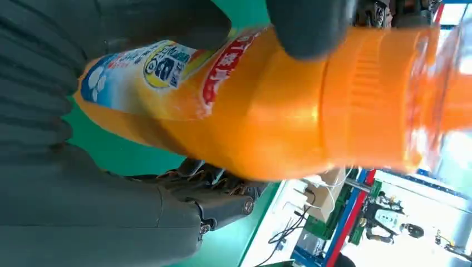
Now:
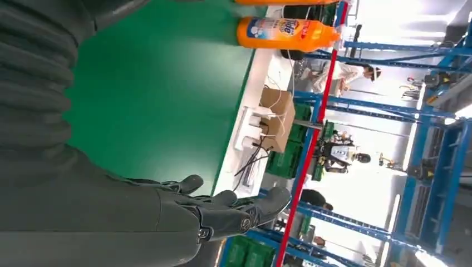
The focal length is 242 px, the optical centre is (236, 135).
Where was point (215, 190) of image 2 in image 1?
[245, 257]
